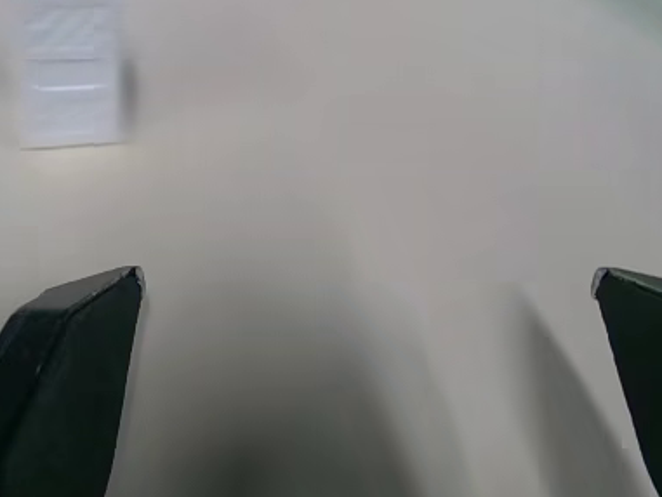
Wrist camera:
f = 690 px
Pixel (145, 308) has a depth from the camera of 109 millimeters.
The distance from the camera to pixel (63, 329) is 73 millimeters.
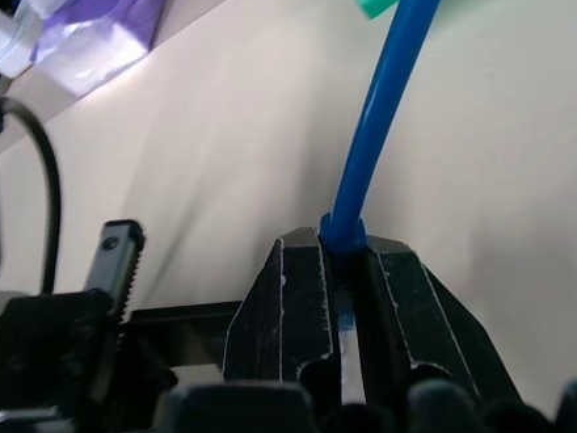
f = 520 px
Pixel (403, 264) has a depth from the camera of 91 millimeters.
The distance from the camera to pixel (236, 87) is 268 millimeters.
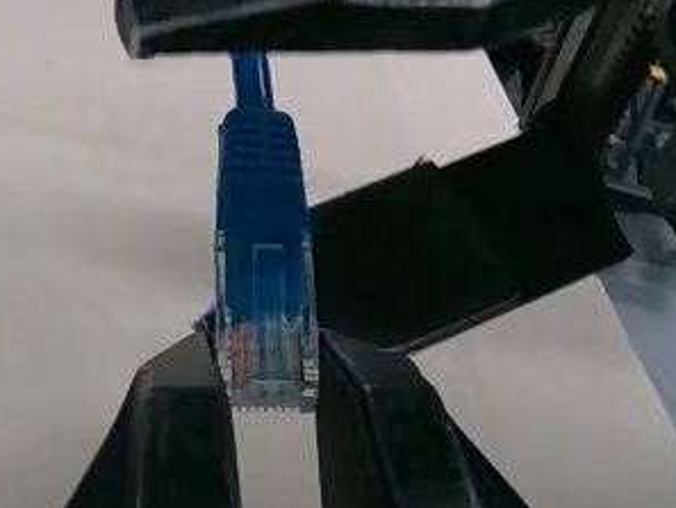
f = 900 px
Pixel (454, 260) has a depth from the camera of 138 millimeters.
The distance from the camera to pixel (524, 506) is 70 millimeters.
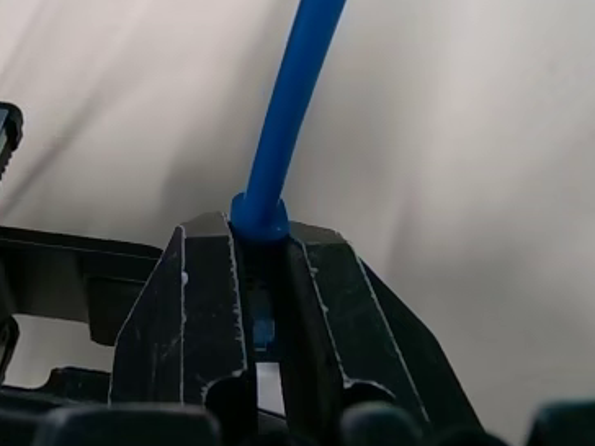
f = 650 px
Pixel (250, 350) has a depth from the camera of 69 millimeters.
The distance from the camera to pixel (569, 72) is 142 millimeters.
